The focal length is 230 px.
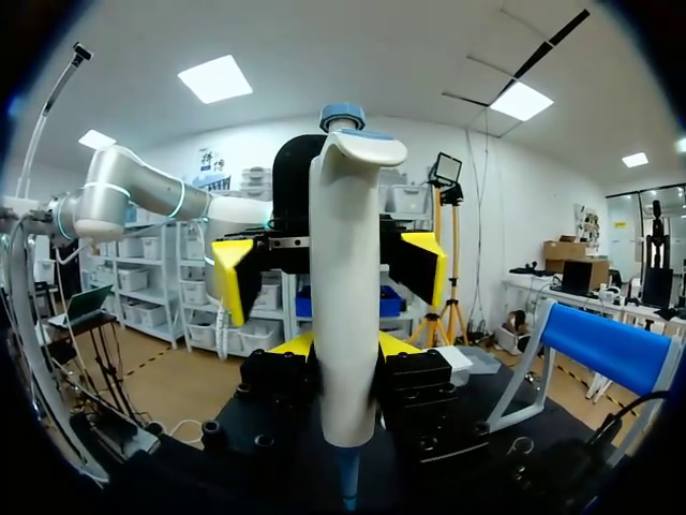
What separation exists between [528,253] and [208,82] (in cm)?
421.3

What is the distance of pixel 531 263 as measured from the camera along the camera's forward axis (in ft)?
7.774

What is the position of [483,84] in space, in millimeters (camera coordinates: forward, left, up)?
(1402, -1288, 1581)

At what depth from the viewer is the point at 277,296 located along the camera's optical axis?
1882 millimetres

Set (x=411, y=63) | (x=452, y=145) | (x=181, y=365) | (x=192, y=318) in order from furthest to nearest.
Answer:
1. (x=452, y=145)
2. (x=192, y=318)
3. (x=181, y=365)
4. (x=411, y=63)

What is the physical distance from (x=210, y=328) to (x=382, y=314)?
156.8 centimetres

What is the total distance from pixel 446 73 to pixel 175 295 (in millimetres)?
3541

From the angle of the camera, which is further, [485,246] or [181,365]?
[485,246]

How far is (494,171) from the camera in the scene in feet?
7.707

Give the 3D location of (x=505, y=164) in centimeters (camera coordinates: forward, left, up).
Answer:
(235.1, -213.1, 117.3)

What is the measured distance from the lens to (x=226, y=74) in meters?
1.314

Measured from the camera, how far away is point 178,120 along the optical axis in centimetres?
183.9

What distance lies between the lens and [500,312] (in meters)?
2.368

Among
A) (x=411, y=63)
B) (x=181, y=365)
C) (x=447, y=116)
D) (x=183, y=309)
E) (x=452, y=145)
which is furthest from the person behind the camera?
(x=452, y=145)

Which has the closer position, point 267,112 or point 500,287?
point 267,112

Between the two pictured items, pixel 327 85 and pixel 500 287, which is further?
pixel 500 287

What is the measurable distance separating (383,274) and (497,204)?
1733mm

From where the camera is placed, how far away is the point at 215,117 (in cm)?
201.8

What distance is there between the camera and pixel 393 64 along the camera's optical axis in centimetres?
139.8

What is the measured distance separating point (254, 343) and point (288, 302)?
0.507 m

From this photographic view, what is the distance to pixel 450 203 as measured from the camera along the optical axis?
1938 millimetres

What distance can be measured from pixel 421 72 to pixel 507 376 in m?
2.175

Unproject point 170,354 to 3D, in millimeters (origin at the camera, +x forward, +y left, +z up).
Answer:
(1615, 1825, -1064)
